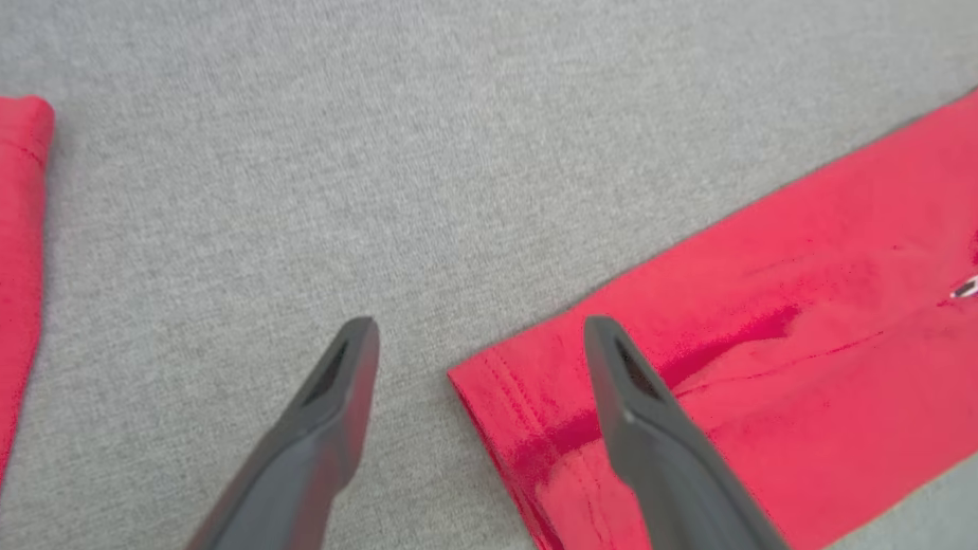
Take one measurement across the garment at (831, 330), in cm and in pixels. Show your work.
Actual size: about 13.6 cm
Edges: (759, 201), (918, 486)
Size in the image = sqrt((918 - 759)^2 + (486 - 201)^2) = 326 px
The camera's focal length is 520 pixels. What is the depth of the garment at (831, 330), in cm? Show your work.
Depth = focal length * actual size / size in the image = 520 * 13.6 / 326 = 21.7 cm
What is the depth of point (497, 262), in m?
0.190
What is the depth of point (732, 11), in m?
0.242
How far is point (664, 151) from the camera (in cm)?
21.4
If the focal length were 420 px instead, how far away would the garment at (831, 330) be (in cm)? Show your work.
Depth = focal length * actual size / size in the image = 420 * 13.6 / 326 = 17.5 cm
